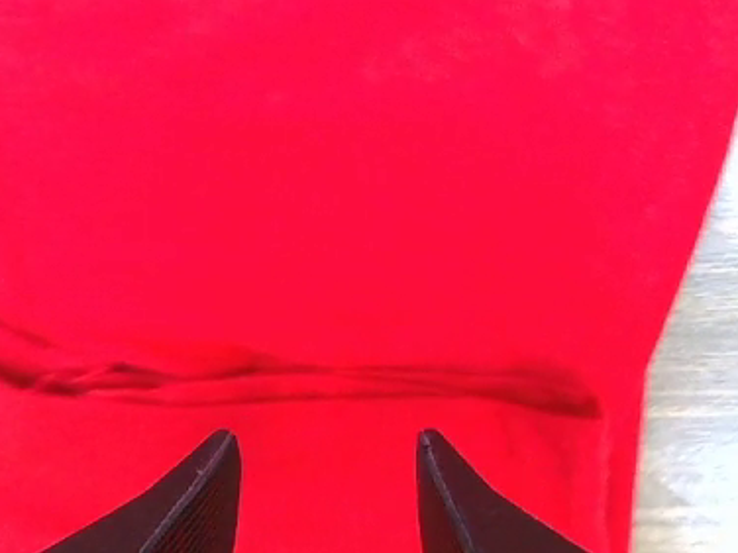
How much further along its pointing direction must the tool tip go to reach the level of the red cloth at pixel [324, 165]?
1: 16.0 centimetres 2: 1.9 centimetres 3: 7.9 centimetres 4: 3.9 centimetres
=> 3
